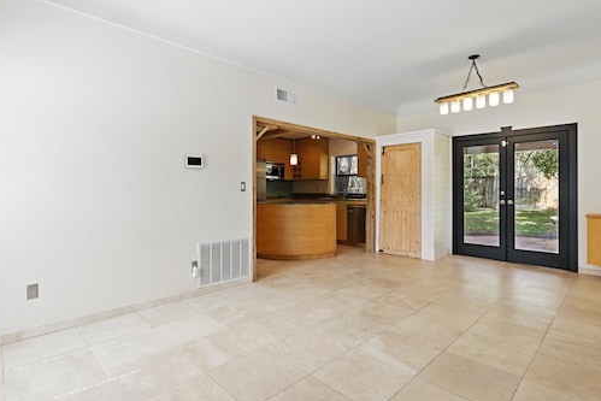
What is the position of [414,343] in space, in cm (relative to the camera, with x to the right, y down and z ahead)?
(94, 117, 267)

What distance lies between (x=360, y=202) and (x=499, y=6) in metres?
4.76

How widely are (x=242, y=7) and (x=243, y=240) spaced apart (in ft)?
9.03

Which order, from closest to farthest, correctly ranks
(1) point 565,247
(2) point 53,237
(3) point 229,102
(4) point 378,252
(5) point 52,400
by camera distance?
(5) point 52,400
(2) point 53,237
(3) point 229,102
(1) point 565,247
(4) point 378,252

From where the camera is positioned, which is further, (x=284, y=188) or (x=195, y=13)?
(x=284, y=188)

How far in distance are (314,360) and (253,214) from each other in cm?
238

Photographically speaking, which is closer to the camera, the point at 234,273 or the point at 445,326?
the point at 445,326

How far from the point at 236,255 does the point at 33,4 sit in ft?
10.7

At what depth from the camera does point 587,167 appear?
4913 millimetres

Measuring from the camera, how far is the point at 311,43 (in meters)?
3.59

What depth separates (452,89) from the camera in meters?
5.33

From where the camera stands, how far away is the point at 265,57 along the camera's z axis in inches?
155

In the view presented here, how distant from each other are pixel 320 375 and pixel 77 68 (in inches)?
133

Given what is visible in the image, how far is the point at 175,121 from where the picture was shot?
11.7 feet

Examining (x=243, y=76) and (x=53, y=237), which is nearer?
(x=53, y=237)

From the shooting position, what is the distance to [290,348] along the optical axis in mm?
2581

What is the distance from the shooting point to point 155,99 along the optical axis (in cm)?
340

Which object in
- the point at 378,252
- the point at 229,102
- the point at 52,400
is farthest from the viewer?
the point at 378,252

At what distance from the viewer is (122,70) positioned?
317 cm

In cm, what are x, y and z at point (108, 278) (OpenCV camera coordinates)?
(-191, 78, 316)

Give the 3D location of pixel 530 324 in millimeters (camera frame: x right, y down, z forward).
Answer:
(2166, 1165, 3079)

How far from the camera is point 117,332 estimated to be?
2853 mm

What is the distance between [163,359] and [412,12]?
367 cm
